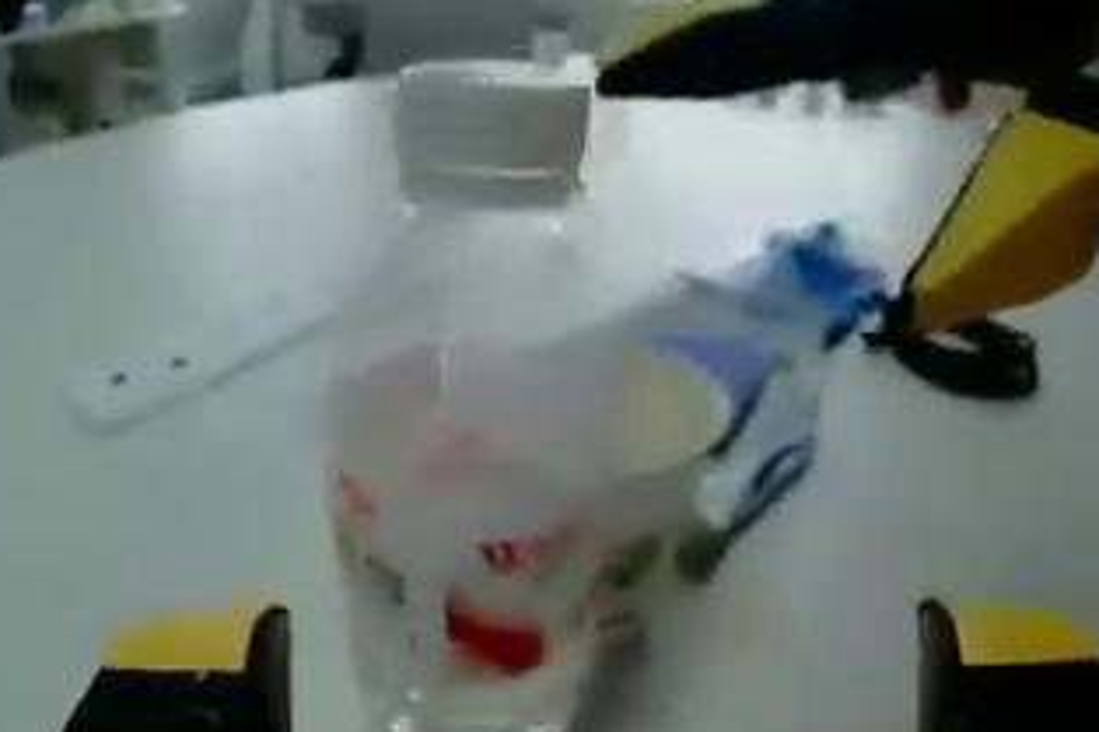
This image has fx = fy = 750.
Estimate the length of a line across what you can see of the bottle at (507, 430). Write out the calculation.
Actual size ≈ 5.0 cm
Edges: (331, 417), (611, 438)
Size in pixels = √((611 − 331)² + (438 − 417)²) = 281 px
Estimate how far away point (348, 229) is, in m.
0.53
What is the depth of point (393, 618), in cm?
13.5
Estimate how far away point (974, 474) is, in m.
0.32
